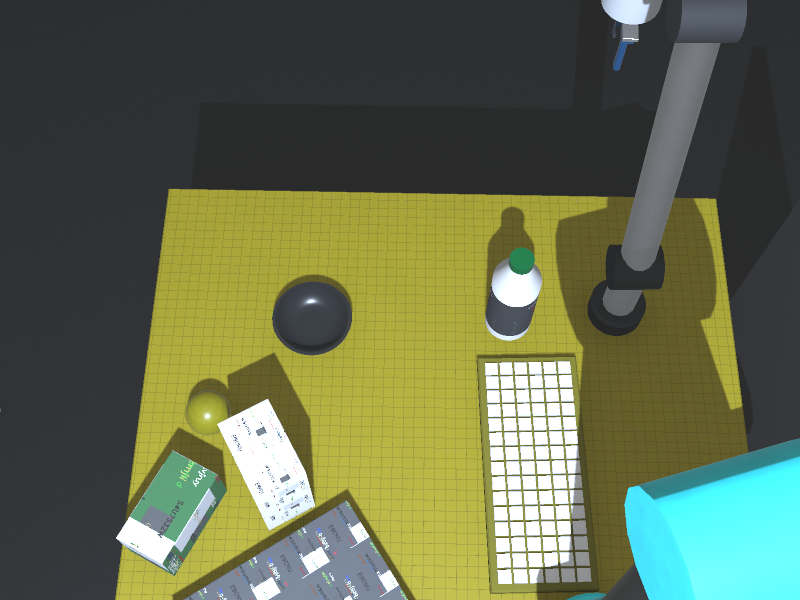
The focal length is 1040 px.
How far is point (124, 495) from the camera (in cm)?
208.1
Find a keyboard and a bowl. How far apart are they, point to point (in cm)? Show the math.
Keyboard: pixel (535, 476), depth ≈ 130.0 cm
Bowl: pixel (312, 318), depth ≈ 140.1 cm
Gap across the image ≈ 34.7 cm
Depth gap = 140.1 − 130.0 = 10.1 cm
Total distance = √(gap across the image² + depth gap²) = √(34.7² + 10.1²) = 36.1 cm
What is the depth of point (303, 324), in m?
1.398
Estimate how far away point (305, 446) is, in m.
1.330
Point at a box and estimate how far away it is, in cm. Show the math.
Pixel: (172, 513)
Edge pixels: (144, 558), (200, 466)
Size in the image = √((200 − 144)² + (558 − 466)²) = 108 px
Physical size ≈ 12.2 cm
Depth = focal length × physical size / size in the image = 1040 × 12.2 / 108 = 117.5 cm
